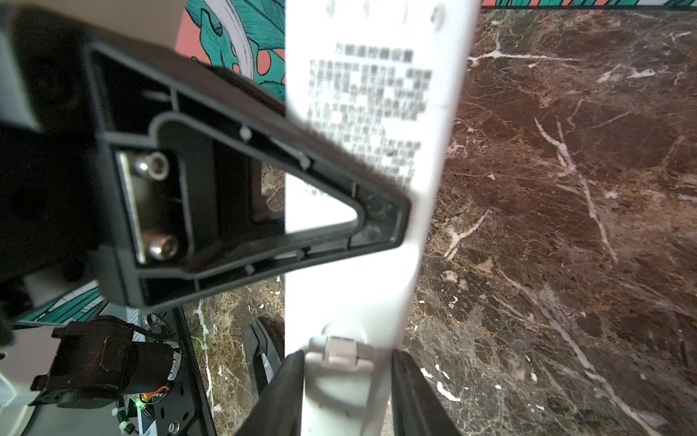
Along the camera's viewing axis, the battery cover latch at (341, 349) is 9.1 centimetres out.
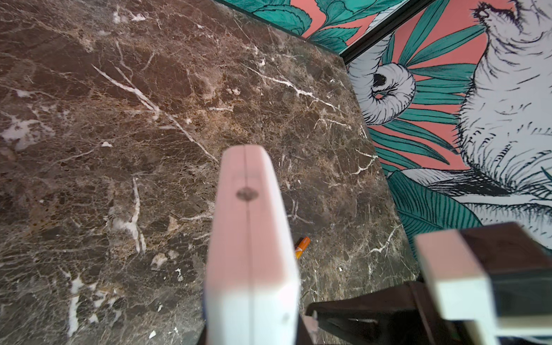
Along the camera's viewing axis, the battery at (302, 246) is 36.7 centimetres out.
